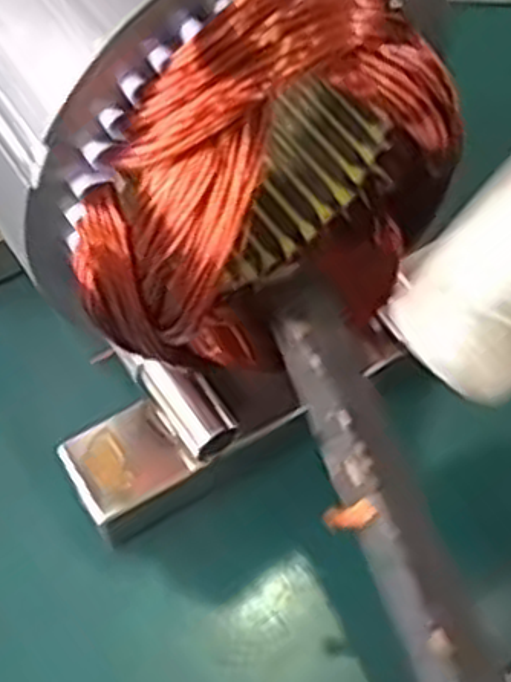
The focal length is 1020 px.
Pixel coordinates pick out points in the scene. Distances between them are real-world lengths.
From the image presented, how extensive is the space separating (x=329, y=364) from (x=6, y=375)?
0.568ft

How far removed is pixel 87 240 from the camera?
304 millimetres

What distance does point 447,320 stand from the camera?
0.313 metres

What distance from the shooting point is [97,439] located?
0.382m

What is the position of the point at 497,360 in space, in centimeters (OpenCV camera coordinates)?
(7.2, 0.6, 30.9)

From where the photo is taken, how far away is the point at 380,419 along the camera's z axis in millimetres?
335

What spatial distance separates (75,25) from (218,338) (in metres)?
0.121

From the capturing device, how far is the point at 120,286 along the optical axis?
1.016 ft

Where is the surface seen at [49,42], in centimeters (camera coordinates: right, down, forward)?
(-5.7, -8.2, 28.6)

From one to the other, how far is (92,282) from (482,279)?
11.7 cm

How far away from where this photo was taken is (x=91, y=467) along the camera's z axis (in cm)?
37.7

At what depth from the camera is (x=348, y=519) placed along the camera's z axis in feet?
1.064

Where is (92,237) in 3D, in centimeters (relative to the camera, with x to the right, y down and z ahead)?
(-4.8, -3.0, 30.3)

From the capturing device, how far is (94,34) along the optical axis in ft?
0.920

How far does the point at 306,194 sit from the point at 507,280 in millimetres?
104

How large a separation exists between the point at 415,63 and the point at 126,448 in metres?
0.173

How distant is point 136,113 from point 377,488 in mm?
135

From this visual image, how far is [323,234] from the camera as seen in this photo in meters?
0.384
